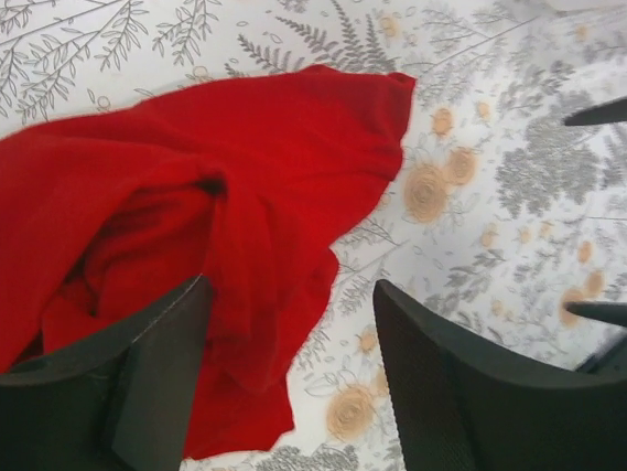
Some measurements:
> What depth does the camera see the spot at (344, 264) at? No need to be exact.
About 302 mm
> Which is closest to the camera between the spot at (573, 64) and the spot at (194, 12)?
The spot at (194, 12)
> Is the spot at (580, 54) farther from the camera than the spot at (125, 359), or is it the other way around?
The spot at (580, 54)
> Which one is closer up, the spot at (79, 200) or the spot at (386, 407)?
The spot at (79, 200)
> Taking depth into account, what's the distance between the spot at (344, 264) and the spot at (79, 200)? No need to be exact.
About 182 mm
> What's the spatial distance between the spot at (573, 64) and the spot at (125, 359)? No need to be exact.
About 459 mm
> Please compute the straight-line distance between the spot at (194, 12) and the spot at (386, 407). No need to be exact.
About 299 mm
